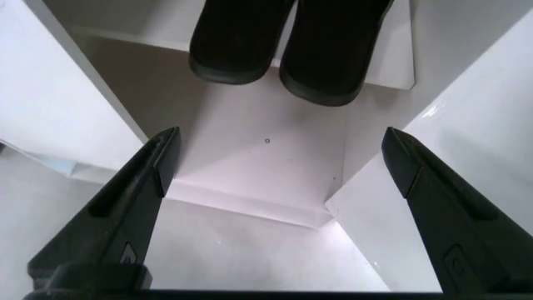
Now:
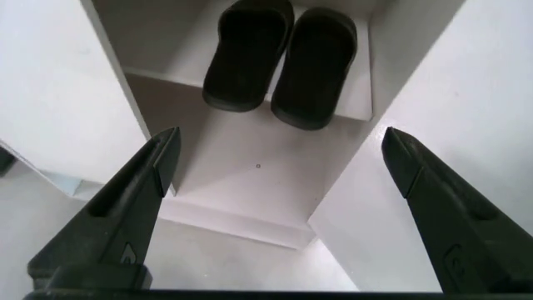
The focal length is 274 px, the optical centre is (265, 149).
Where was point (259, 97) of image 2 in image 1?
[263, 63]
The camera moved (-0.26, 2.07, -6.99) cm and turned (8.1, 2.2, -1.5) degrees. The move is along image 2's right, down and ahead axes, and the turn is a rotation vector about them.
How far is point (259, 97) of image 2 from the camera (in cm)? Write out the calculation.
In image 1: (263, 63)
Lens distortion: small
Without the rotation = (263, 63) rotated by (-8.1, -2.2, 1.5) degrees = (254, 104)
Parallax in y = 104 - 97 = 7 px, too small to triangulate
Depth by eye ≈ 32.5 cm
